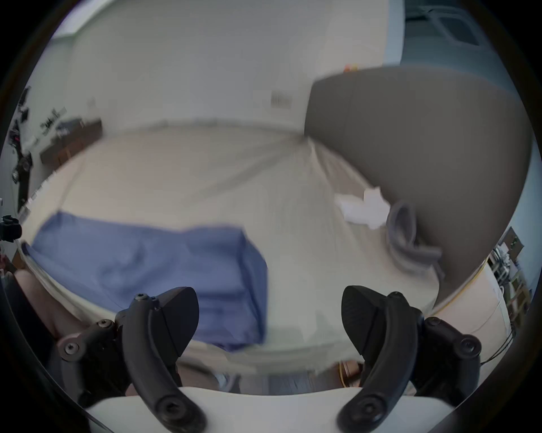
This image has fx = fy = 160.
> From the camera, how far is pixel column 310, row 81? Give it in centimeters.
104.2 cm.
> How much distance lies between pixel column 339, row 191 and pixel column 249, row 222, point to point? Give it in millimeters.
315 mm.
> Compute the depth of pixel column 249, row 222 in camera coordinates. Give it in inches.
12.2 in.
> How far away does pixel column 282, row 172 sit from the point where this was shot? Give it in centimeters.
51.4 cm.
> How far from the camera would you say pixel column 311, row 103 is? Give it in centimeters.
109.0 cm.
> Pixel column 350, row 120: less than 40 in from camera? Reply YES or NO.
YES.
